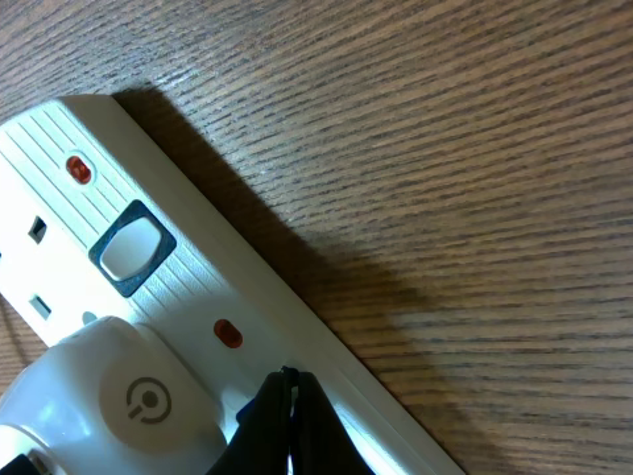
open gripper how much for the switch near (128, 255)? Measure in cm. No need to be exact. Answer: Around 1 centimetre.
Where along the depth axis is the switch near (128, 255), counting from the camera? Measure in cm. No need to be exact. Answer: Around 11 centimetres.
